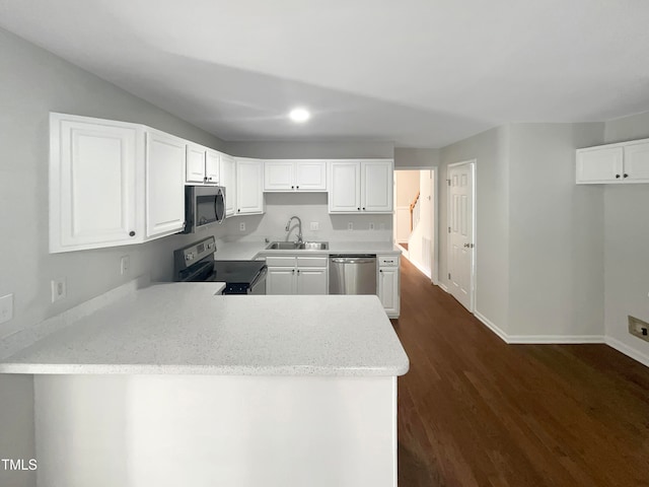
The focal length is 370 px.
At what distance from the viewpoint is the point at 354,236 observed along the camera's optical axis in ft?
17.3

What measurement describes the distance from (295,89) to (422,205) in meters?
5.33

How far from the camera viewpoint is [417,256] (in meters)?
8.30

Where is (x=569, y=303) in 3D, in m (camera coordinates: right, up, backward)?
(2.65, -0.65, -4.02)

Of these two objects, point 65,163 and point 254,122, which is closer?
point 65,163

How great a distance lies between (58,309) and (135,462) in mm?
860

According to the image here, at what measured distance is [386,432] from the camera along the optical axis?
1.60m

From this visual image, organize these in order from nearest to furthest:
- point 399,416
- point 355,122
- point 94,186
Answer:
point 94,186, point 399,416, point 355,122

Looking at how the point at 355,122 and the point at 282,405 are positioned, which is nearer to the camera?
the point at 282,405

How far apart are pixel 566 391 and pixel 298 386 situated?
2.62 metres

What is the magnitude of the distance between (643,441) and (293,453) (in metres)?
2.40

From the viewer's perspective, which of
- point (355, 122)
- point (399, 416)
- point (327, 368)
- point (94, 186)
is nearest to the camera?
point (327, 368)

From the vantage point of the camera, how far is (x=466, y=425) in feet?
8.53

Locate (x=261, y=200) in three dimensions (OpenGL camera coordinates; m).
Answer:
(-0.83, 0.57, -4.89)

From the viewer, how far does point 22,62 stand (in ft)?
5.50

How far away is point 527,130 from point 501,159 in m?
0.38

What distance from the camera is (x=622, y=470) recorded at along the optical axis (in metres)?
2.18

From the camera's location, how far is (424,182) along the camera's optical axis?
714 centimetres

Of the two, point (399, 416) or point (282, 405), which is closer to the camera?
point (282, 405)

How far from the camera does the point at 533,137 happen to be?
3.90m

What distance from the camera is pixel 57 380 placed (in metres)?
1.63

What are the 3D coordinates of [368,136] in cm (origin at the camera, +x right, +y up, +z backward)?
(55, 134, -467)

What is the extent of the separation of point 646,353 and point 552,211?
1570 mm
